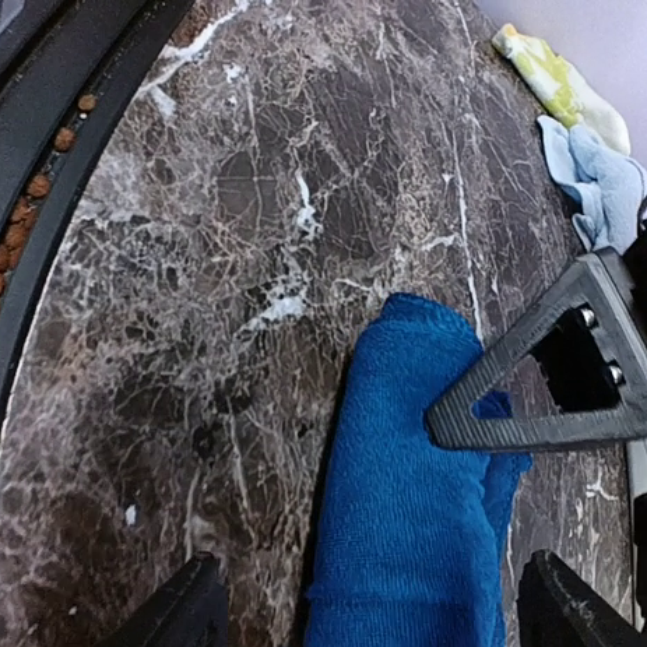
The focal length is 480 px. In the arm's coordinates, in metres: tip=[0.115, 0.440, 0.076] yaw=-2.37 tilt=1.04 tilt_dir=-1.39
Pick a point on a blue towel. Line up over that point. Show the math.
Blue towel: pixel (609, 185)
Where the gripper would land: (235, 551)
Error right in the picture ≈ 0.312 m
Error up in the picture ≈ 0.288 m
Picture right, in the arm's axes = (cos(yaw), sin(yaw)) = (cos(-2.37), sin(-2.37)) = (-0.717, -0.697)
Picture up, in the arm's axes = (-sin(yaw), cos(yaw)) = (0.697, -0.717)
Move = error right × picture right + error up × picture up = 0.312 × (-0.717, -0.697) + 0.288 × (0.697, -0.717) = (-0.023, -0.424) m
Goal = tip + move = (0.115, 0.440) + (-0.023, -0.424) = (0.092, 0.016) m
Distance to move = √((-0.023)² + (-0.424)²) = 0.425 m
Lined up to begin with (within 0.02 m)? 0.425 ≥ 0.02, so no
